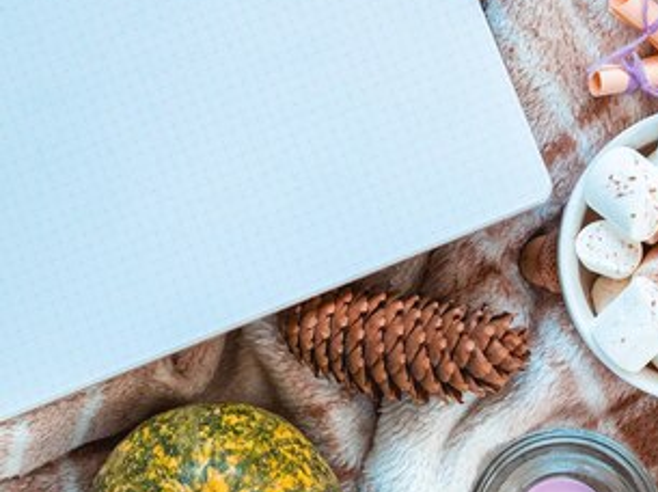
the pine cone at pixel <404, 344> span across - 3.8 centimetres
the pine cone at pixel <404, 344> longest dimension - 9.0 centimetres
